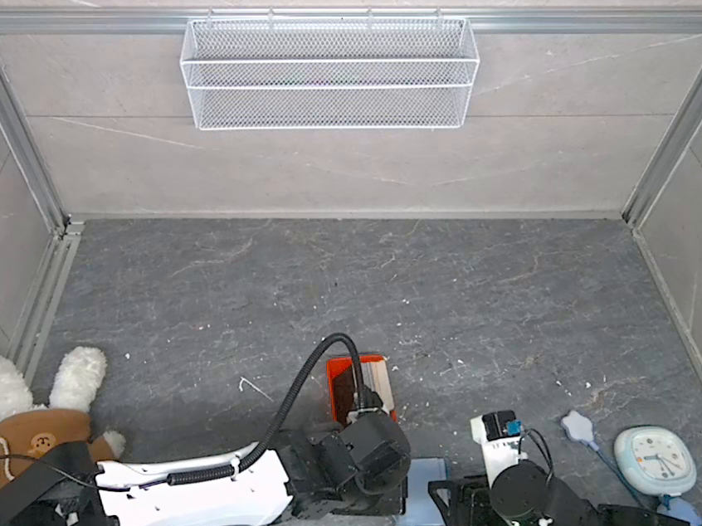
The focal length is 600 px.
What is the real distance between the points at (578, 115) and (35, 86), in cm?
95.6
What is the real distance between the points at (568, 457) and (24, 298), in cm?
101.5
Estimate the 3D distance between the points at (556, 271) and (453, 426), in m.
0.400
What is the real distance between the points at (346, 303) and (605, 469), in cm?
48.8
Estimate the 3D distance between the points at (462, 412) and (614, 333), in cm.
32.8
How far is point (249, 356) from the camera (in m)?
1.026
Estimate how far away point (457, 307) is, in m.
1.096
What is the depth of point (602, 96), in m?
1.061
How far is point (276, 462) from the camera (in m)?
0.575
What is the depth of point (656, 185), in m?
1.198
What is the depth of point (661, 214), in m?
1.229
